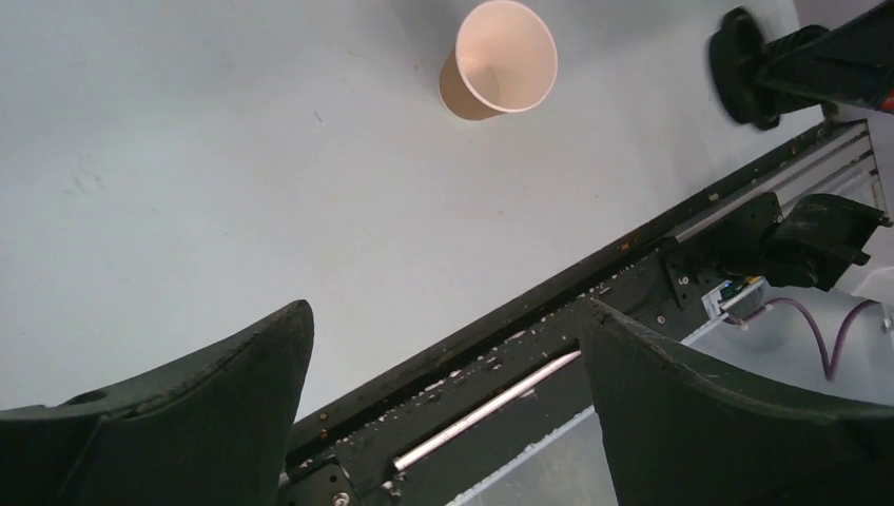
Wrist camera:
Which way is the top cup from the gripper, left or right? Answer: right
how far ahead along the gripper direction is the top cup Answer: 0.337 meters
